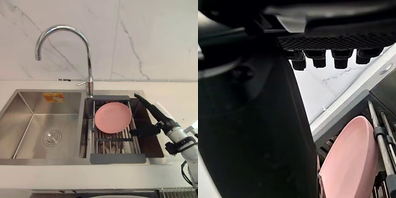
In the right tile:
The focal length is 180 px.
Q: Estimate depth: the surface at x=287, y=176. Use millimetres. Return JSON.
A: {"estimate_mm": 59}
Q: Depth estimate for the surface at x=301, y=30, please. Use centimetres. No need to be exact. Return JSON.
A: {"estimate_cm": 6}
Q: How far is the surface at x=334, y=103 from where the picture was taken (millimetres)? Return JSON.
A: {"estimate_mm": 485}
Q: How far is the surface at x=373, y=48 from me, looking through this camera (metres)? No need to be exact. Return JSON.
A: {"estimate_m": 0.07}
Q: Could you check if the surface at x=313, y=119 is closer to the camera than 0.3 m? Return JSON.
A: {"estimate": false}
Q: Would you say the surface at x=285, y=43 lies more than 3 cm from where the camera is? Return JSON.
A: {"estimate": true}
